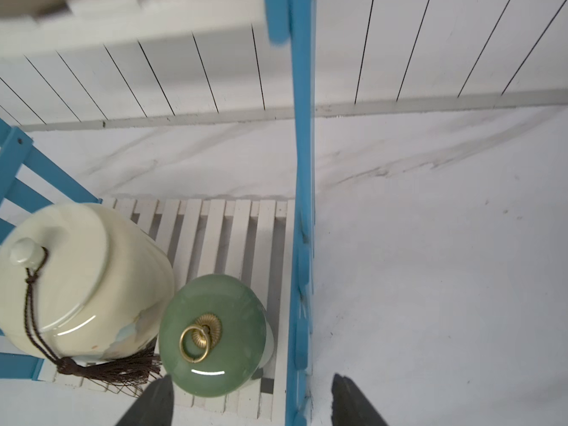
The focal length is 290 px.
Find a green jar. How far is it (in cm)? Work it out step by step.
Position in the image: (215, 311)
Edges: (166, 370), (259, 300)
Size in pixels = √((259 - 166)² + (370 - 300)²) = 116 px
True size ≈ 7.8 cm
Depth = focal length · true size / size in pixels = 290 · 7.8 / 116 = 19.5 cm
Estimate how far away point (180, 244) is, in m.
0.336
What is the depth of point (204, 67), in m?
0.407
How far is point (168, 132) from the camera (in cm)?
44.3
